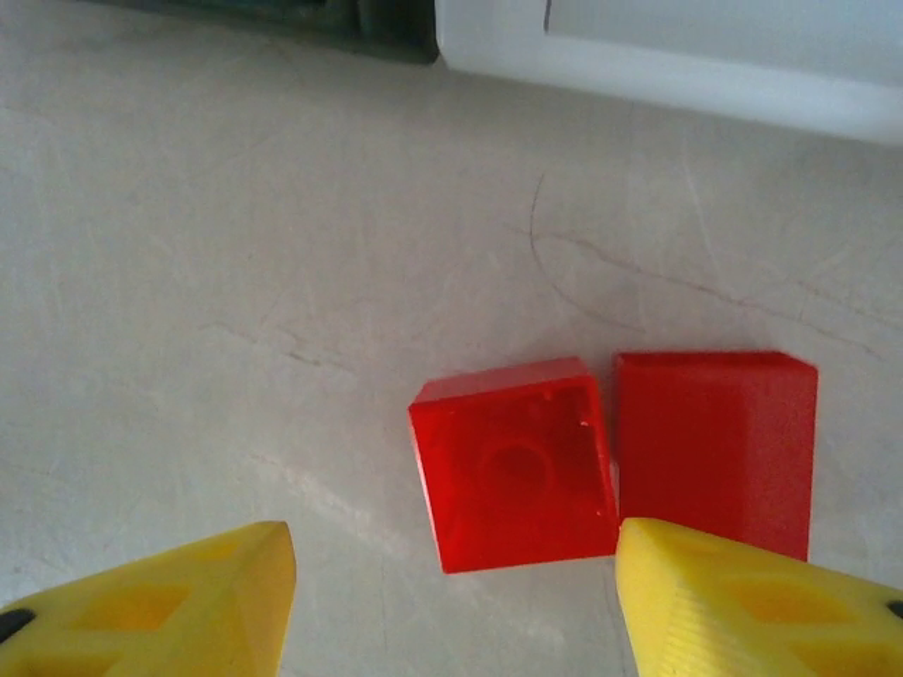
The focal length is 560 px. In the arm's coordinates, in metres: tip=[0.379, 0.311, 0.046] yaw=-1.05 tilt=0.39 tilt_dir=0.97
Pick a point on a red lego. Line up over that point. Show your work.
Red lego: pixel (515, 463)
Where the gripper would land: (459, 533)
Offset right in the image ≈ 0.010 m
Offset up in the image ≈ 0.014 m
Image right, in the arm's axes = (cos(yaw), sin(yaw)) = (cos(-1.05), sin(-1.05)) = (0.498, -0.867)
Image up, in the arm's axes = (-sin(yaw), cos(yaw)) = (0.867, 0.498)
Move = offset right * image right + offset up * image up = 0.010 * (0.498, -0.867) + 0.014 * (0.867, 0.498) = (0.017, -0.002) m
Target = tip + move = (0.379, 0.311) + (0.017, -0.002) = (0.396, 0.309) m
Distance to move = sqrt(0.017^2 + (-0.002)^2) = 0.017 m
Already lined up (within 0.02 m)? 0.017 < 0.02, so yes
